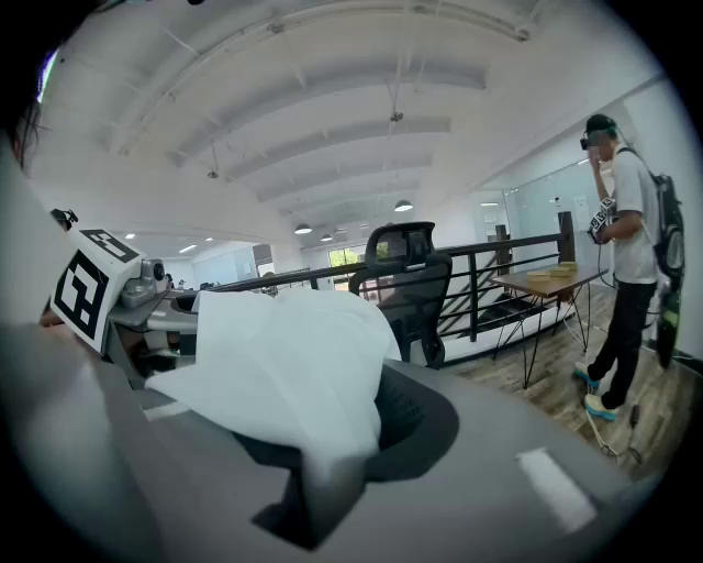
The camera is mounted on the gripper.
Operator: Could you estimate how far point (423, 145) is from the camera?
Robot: 3.41 m
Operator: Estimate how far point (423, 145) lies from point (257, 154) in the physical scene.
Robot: 4.02 m
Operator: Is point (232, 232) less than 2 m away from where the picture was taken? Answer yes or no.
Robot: no
